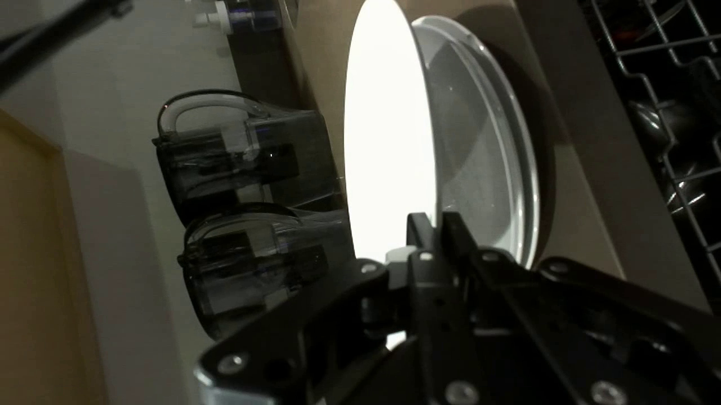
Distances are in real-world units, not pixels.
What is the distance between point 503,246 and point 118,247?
0.72m

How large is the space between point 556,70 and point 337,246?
47.1 centimetres

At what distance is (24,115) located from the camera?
0.73m

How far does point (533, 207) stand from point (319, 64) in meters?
0.49

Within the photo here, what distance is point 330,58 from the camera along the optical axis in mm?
555

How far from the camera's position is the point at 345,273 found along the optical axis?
11.8 cm

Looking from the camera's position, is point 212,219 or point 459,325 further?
point 212,219

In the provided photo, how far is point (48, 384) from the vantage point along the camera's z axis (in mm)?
554

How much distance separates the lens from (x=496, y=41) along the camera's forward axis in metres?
0.23

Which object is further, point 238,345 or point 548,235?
point 548,235

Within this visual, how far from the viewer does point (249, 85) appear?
82.7cm

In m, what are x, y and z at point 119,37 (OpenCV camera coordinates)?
(-0.478, -0.327, 0.811)

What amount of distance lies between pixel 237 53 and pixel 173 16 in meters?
0.16

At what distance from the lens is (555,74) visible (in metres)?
0.21

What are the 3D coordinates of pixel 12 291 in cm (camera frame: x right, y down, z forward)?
(-44.6, 11.2, 52.6)

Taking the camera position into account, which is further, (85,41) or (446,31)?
(85,41)

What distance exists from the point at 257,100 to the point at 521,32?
0.50 meters

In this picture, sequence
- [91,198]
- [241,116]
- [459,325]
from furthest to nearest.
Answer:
[91,198], [241,116], [459,325]

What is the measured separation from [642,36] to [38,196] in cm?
83.1

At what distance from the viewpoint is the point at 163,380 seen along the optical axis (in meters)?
0.70

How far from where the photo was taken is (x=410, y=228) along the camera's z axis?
0.520 ft

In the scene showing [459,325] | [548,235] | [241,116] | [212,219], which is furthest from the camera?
[241,116]

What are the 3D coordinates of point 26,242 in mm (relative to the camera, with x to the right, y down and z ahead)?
(-482, 56, 593)
